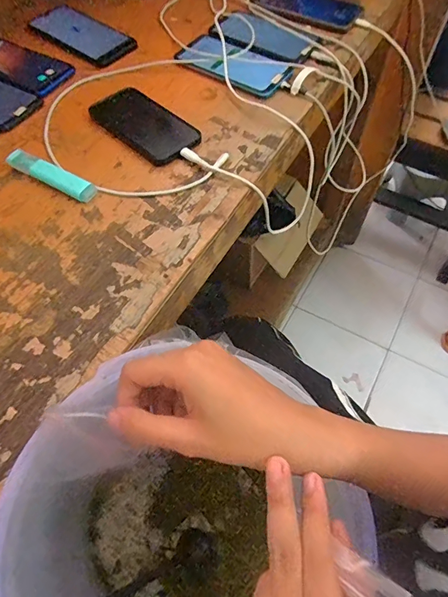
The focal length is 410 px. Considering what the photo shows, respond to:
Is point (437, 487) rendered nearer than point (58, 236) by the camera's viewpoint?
Yes

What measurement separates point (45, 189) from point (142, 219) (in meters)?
0.12

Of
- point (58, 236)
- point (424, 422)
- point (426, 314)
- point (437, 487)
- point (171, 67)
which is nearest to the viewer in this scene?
point (437, 487)

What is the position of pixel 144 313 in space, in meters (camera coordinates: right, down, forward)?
(-0.074, 0.014, 0.381)

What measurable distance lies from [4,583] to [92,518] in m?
0.21

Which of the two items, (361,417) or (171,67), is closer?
(361,417)

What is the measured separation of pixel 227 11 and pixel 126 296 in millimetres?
516

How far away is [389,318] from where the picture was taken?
129.6 cm

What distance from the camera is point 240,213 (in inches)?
18.55

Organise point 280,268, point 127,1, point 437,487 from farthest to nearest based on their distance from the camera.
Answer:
1. point 280,268
2. point 127,1
3. point 437,487

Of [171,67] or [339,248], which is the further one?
[339,248]

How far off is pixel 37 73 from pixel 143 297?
1.329ft

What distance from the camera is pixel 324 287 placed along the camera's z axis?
129.5 cm

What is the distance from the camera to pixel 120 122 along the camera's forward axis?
519 millimetres

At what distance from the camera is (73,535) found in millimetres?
439

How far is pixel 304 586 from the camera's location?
196 mm

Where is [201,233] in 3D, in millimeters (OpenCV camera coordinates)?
(-23, -68, 428)

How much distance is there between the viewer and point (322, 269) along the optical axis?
132.6 centimetres

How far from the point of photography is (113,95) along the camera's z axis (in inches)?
21.49

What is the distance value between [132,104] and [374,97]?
2.093ft

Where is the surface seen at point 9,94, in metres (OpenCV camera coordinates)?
(-0.285, -0.272, 0.546)

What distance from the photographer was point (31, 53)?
59.8cm

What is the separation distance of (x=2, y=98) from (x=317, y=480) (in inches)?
23.22
